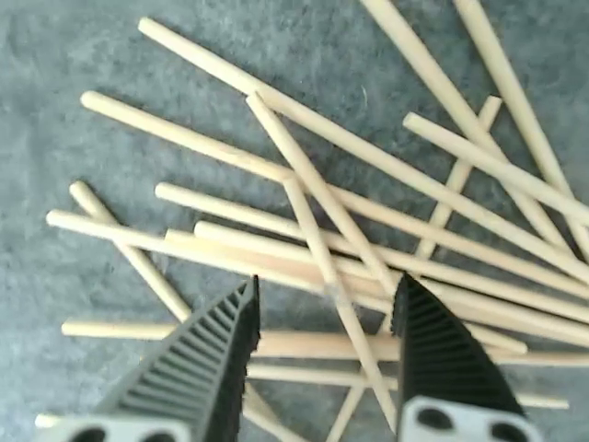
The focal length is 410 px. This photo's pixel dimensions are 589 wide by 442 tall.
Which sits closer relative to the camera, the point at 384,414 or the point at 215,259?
the point at 215,259

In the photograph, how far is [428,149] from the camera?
0.14 meters

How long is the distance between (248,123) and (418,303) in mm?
79

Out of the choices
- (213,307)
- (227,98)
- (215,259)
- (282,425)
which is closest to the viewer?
(213,307)

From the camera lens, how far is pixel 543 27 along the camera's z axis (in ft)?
0.42

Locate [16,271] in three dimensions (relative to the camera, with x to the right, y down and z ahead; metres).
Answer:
(-0.111, 0.020, 0.168)

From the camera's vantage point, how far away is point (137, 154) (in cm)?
14.5

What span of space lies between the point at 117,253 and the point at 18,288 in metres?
0.05

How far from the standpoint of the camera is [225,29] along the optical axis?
0.419ft

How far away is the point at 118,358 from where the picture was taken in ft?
0.62

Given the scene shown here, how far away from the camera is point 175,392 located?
0.273ft

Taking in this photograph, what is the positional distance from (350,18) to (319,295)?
0.336ft

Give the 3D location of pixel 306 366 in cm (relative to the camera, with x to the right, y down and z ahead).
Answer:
(0.6, 6.6, 18.9)

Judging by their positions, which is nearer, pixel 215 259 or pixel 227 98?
pixel 227 98

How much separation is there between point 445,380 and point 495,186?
0.09 meters

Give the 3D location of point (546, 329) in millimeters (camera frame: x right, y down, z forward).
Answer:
(105, 44, 173)

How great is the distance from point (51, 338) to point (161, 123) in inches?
4.51

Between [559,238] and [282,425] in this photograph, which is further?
[282,425]

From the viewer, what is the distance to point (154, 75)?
13.4cm

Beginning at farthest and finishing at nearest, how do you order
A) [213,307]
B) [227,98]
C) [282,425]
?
[282,425]
[227,98]
[213,307]

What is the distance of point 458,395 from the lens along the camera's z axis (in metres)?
0.08

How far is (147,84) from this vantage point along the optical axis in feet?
0.44

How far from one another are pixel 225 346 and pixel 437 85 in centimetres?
10.0
